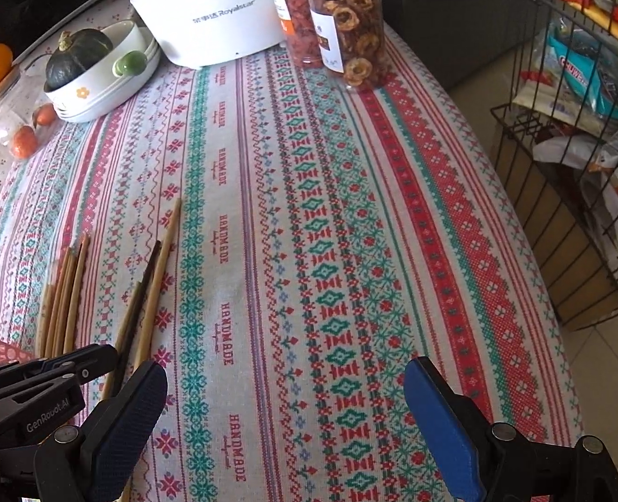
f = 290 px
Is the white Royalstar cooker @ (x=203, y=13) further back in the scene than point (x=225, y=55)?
no

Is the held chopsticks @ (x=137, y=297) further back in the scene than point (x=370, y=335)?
yes

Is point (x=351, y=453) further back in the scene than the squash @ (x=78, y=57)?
no

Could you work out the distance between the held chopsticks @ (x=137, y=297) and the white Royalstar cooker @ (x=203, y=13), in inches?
approximately 11 in

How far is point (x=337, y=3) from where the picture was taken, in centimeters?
approximately 21 cm

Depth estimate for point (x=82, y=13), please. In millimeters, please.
approximately 410 mm

